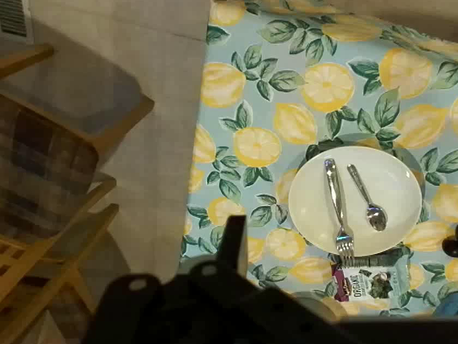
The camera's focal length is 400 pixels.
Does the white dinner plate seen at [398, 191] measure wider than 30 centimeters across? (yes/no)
No
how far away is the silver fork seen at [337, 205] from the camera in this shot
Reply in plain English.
68.8 centimeters, roughly.
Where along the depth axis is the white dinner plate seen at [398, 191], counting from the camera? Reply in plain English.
Looks like 66.6 centimeters.
